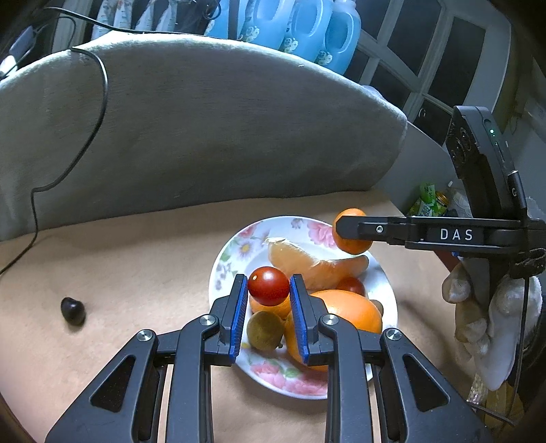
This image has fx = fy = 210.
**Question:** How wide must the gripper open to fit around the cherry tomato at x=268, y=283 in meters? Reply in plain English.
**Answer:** About 0.024 meters.

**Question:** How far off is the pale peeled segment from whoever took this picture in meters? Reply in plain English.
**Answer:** It's roughly 0.185 meters from the lens.

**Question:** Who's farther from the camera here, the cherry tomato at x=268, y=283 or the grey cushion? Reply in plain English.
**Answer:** The grey cushion, by depth.

